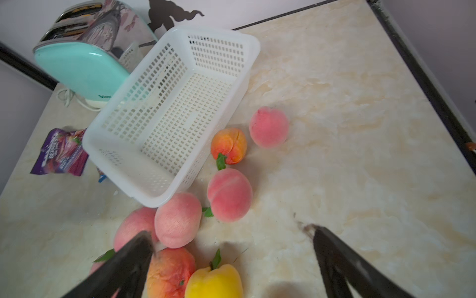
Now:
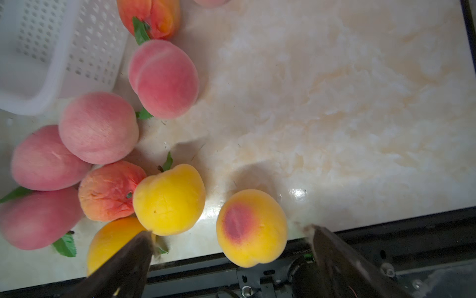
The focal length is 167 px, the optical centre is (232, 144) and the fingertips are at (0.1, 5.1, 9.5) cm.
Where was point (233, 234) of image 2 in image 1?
out of view
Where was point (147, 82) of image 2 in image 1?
[220, 198]
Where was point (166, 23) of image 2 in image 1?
[237, 157]
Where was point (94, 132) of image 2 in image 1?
[178, 224]
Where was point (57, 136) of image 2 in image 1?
[152, 219]
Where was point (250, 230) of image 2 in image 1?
out of view
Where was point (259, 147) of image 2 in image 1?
[296, 266]
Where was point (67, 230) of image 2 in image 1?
out of view
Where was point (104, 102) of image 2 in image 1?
[188, 202]
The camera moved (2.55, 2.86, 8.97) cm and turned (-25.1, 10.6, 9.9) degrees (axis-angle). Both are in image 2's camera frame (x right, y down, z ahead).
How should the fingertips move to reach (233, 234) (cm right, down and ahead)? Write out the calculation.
Match in image 1: out of view, so can't triangulate
Depth by eye ≈ 17.5 cm
Right of the camera ≈ 0.1 cm
Down from the camera ≈ 8.9 cm
From the fingertips = (right, down, depth) − fingertips = (0.1, 8.9, 17.5) − (0.1, 5.1, 9.5) = (0.0, 3.8, 8.0) cm
Is that point where the fingertips would close? no
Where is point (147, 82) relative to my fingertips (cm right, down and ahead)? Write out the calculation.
Match in image 1: (220, 198)
Lens distortion: small
Without the rotation = (220, 198) rotated by (25.1, -10.6, -9.9) degrees = (192, 127)
Disparity in x = 192 − 147 = 45 px
Pixels from centre = 192 − 232 = -40 px
Depth = (focal length × move right − pixels from centre × move ahead) ÷ disparity = (167 × 2.55 − (-40) × 8.97) ÷ 45 = (425.85 − (-358.8)) ÷ 45 = 784.65 ÷ 45 = 17.4 cm
Right of the camera ≈ -8.9 cm
Down from the camera ≈ -6.0 cm
From the fingertips = (right, down, depth) − fingertips = (-8.9, -6.0, 17.4) − (0.1, 5.1, 9.5) = (-9.0, -11.1, 7.9) cm
Is that point where the fingertips would close? no
